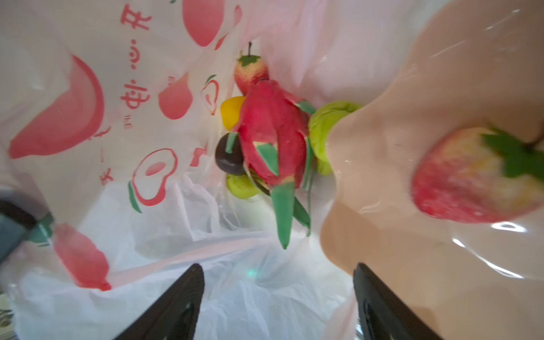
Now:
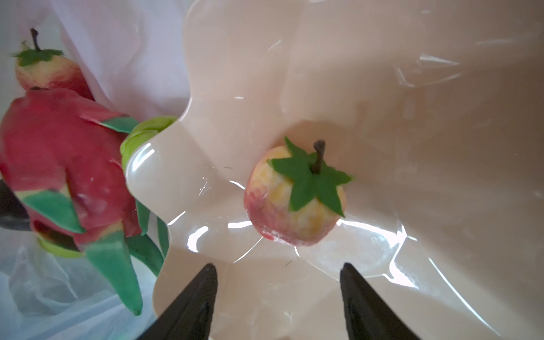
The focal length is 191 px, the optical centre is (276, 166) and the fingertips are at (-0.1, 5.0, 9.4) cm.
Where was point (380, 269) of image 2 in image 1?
out of view
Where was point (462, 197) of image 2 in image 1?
out of view
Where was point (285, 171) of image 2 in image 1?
[498, 145]
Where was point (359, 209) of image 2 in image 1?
out of view
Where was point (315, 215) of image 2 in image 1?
[525, 189]
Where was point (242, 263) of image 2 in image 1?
[390, 231]
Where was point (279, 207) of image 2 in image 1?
[484, 175]
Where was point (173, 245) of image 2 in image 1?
[338, 200]
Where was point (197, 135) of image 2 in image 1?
[384, 114]
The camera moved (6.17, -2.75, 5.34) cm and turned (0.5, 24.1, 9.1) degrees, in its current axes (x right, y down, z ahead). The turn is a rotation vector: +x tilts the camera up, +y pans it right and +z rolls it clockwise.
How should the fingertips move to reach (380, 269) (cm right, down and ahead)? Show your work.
In image 1: out of view, so can't triangulate
Estimated depth ≈ 12.5 cm
Right of the camera ≈ 6.8 cm
Down from the camera ≈ 6.4 cm
From the fingertips = (right, down, depth) - fingertips = (6.8, 6.4, 12.5) - (-0.1, 5.0, 9.4) = (6.9, 1.4, 3.1) cm
Between the fingers? no
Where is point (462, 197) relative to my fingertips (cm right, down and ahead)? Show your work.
In image 1: out of view, so can't triangulate
Estimated depth ≈ 9.9 cm
Right of the camera = (x - centre x) * depth / focal length = (462 - 276) * 9.9 / 191 = 9.6 cm
Down from the camera = (y - centre y) * depth / focal length = (197 - 166) * 9.9 / 191 = 1.6 cm
From the fingertips = (right, down, depth) - fingertips = (9.6, 1.6, 9.9) - (-0.1, 5.0, 9.4) = (9.7, -3.4, 0.5) cm
Between the fingers? no
